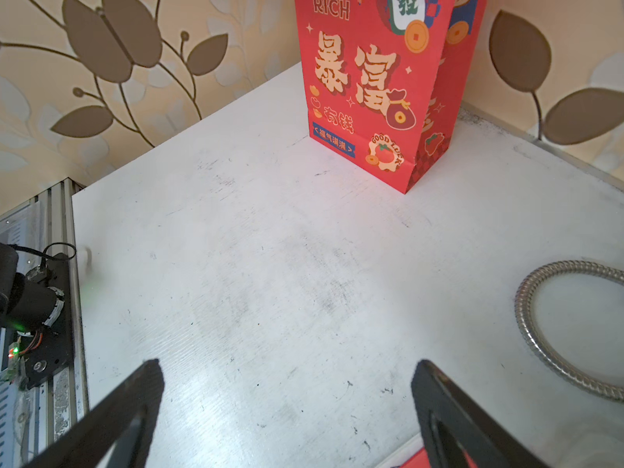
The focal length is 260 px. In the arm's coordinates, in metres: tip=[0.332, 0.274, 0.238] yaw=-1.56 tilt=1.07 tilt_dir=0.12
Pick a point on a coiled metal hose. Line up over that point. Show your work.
Coiled metal hose: pixel (549, 270)
Where the gripper would land: (327, 405)
Error right in the image ≈ 0.252 m
Error up in the image ≈ 0.118 m
Image right, in the arm's axes = (cos(yaw), sin(yaw)) = (cos(-1.56), sin(-1.56)) = (0.011, -1.000)
Image up, in the arm's axes = (-sin(yaw), cos(yaw)) = (1.000, 0.011)
Move = error right × image right + error up × image up = 0.252 × (0.011, -1.000) + 0.118 × (1.000, 0.011) = (0.121, -0.251) m
Target = tip + move = (0.332, 0.274) + (0.121, -0.251) = (0.453, 0.023) m
Distance to move = √(0.121² + (-0.251)²) = 0.279 m
Lined up before the move (within 0.02 m)? 0.279 ≥ 0.02, so no
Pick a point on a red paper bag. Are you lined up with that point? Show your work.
Red paper bag: pixel (385, 52)
Where the gripper would land: (327, 405)
Error right in the image ≈ 0.094 m
Error up in the image ≈ 0.294 m
Image right, in the arm's axes = (cos(yaw), sin(yaw)) = (cos(-1.56), sin(-1.56)) = (0.011, -1.000)
Image up, in the arm's axes = (-sin(yaw), cos(yaw)) = (1.000, 0.011)
Move = error right × image right + error up × image up = 0.094 × (0.011, -1.000) + 0.294 × (1.000, 0.011) = (0.295, -0.091) m
Target = tip + move = (0.332, 0.274) + (0.295, -0.091) = (0.627, 0.183) m
Distance to move = √(0.295² + (-0.091)²) = 0.309 m
Lined up (within 0.02 m)? 0.309 ≥ 0.02, so no
